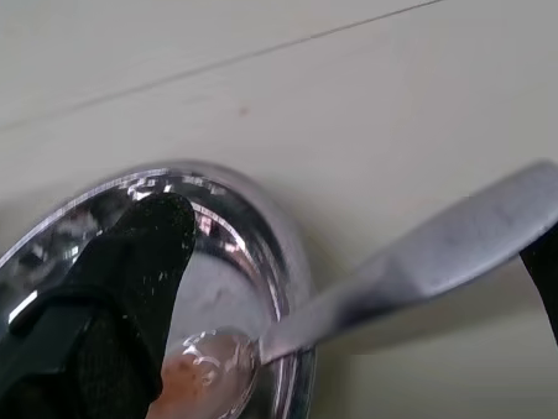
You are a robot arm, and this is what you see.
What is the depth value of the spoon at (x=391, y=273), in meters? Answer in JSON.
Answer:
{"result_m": 0.093}
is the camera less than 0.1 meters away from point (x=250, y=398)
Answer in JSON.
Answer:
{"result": false}
